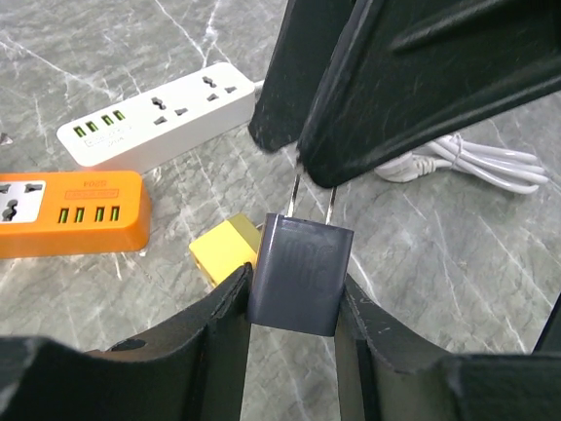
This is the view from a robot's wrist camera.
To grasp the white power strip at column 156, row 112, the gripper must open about 5.8 cm.
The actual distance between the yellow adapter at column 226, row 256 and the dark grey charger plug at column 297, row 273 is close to 14.6 cm.
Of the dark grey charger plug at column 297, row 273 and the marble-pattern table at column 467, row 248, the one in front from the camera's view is the dark grey charger plug.
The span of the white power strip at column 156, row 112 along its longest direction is 15.4 cm.
